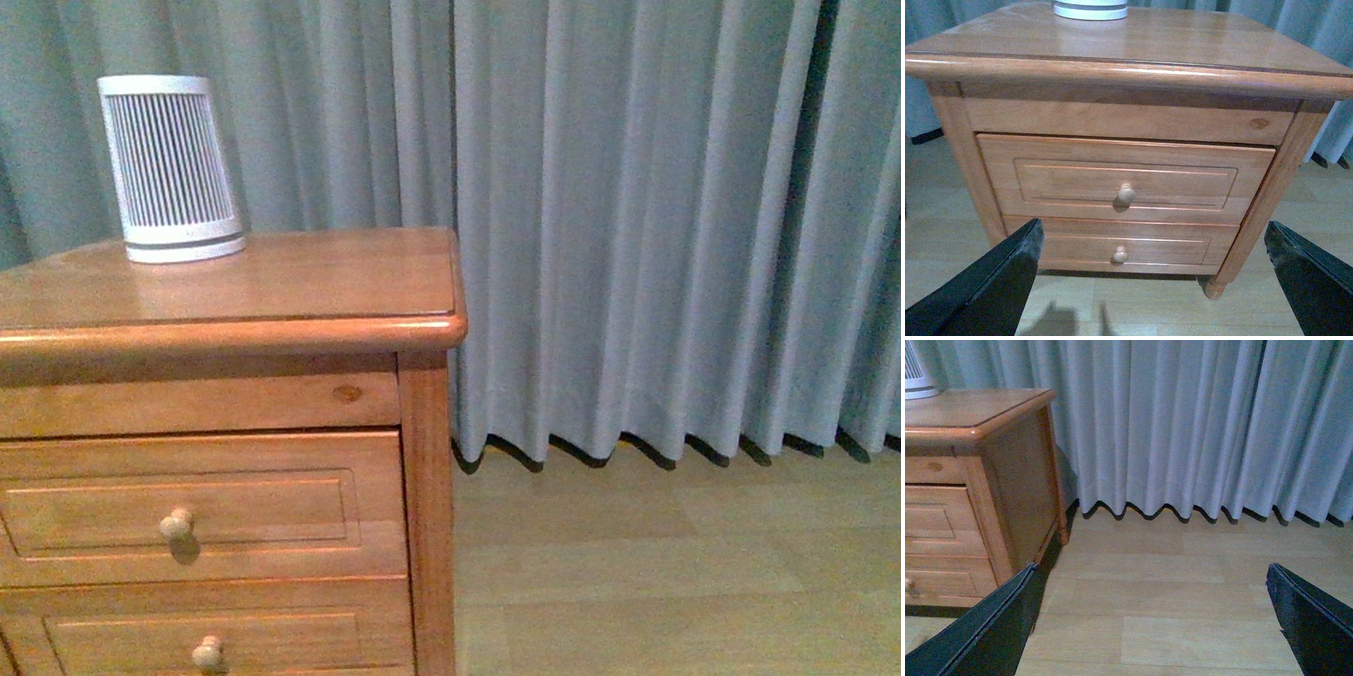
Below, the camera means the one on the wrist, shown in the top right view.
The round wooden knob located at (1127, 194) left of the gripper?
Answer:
Yes
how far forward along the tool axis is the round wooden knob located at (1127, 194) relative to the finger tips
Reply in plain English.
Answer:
Looking down the gripper's axis, the fingertips are behind the round wooden knob located at (1127, 194) by 9.2 in.
